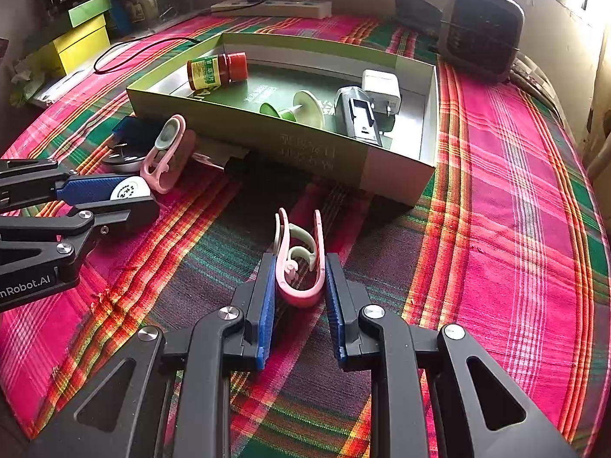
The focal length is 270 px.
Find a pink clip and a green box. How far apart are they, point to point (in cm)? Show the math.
Pink clip: pixel (288, 267), depth ≈ 11.4 cm
Green box: pixel (398, 171), depth ≈ 13.5 cm
Difference in the image plane ≈ 7.3 cm
Depth difference = 13.5 - 11.4 = 2.1 cm
Straight-line distance = √(difference in the image plane² + depth difference²) = √(7.3² + 2.1²) = 7.6 cm
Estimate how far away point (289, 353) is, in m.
0.103
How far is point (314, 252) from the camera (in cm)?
11.9
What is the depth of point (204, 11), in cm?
49.9
